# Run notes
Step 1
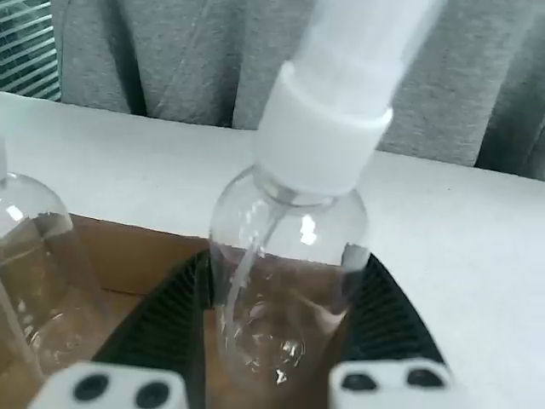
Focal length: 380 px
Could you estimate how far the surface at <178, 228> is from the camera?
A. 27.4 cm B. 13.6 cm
A.

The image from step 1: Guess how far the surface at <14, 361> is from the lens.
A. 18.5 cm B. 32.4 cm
A.

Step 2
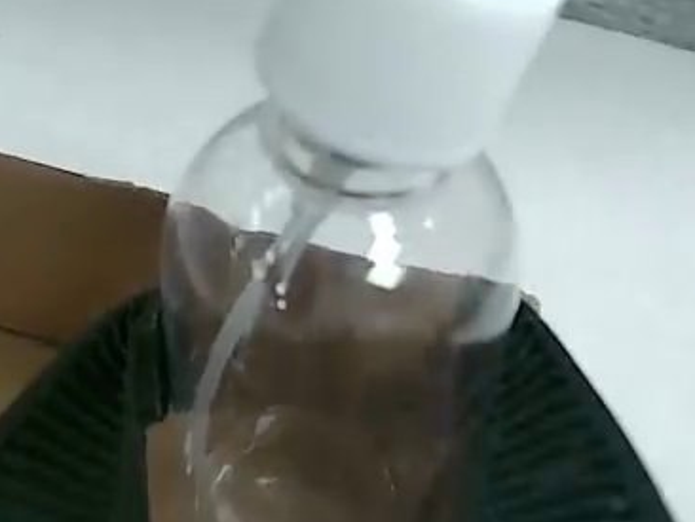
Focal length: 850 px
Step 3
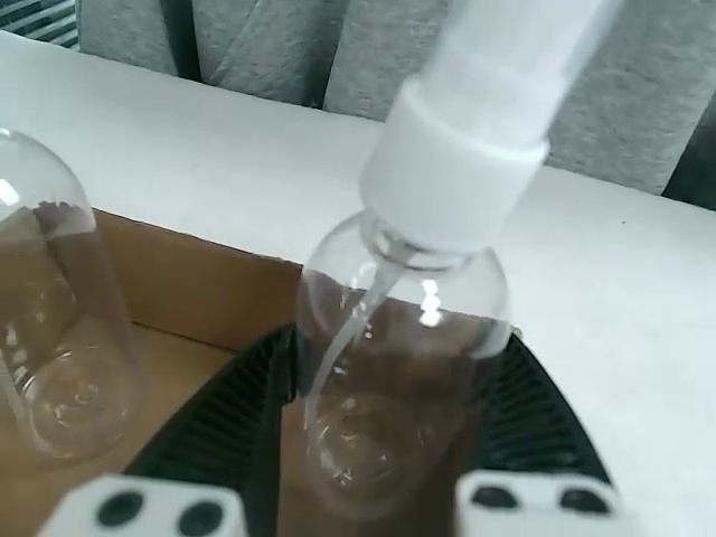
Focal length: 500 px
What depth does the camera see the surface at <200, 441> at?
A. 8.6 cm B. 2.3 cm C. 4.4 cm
A.

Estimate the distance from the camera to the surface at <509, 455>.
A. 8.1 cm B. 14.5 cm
A.

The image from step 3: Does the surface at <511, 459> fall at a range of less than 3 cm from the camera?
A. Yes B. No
B.

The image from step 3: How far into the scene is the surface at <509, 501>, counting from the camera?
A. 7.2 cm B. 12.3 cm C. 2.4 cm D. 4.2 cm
A.

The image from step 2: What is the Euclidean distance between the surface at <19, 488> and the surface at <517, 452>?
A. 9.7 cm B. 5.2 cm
B.

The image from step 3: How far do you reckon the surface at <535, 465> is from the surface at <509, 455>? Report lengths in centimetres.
0.4 cm

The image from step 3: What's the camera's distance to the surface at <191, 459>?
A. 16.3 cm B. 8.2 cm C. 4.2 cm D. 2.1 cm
B.

